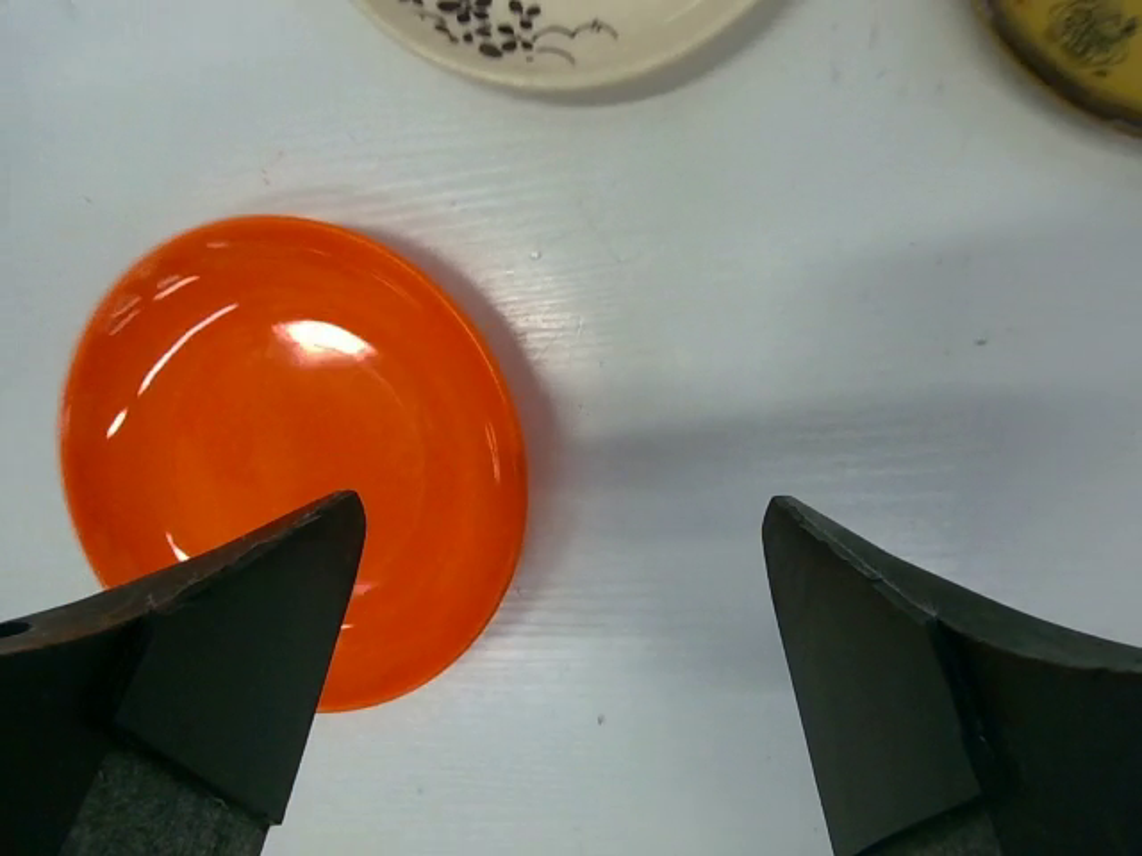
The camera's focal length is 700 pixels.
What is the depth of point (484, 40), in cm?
19.3
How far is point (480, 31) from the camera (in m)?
0.193
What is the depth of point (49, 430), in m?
0.232
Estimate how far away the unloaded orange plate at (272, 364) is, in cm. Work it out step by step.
True size ≈ 14.9 cm
Edges: (89, 326), (513, 569)
Size in pixels = sqrt((513 - 89)^2 + (569 - 326)^2) = 489 px
Depth = focal length * true size / size in pixels = 700 * 14.9 / 489 = 21.3 cm
